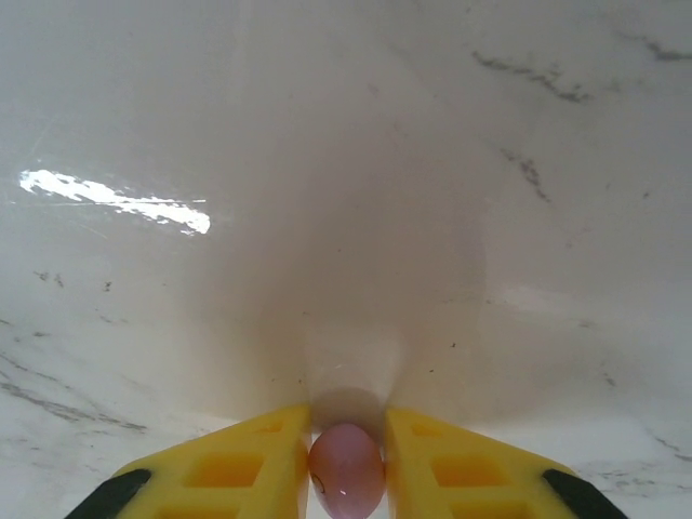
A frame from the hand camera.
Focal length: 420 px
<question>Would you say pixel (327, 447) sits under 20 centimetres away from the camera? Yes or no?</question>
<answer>yes</answer>
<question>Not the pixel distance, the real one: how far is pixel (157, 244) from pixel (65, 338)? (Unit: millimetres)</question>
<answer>31 millimetres</answer>
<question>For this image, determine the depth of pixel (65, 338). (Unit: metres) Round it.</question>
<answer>0.08 metres</answer>
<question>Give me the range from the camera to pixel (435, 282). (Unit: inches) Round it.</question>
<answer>3 inches</answer>
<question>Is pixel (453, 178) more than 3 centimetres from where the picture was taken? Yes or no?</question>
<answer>yes</answer>
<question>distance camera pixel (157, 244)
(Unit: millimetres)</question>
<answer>67 millimetres</answer>
